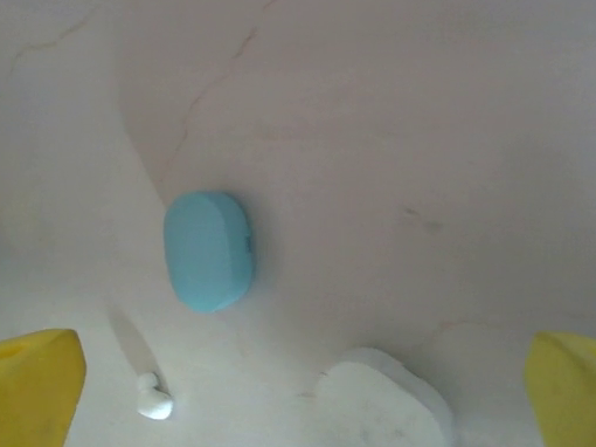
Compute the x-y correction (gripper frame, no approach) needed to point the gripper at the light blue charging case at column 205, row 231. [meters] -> 0.048 left, 0.046 down
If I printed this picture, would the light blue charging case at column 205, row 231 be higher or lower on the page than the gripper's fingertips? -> higher
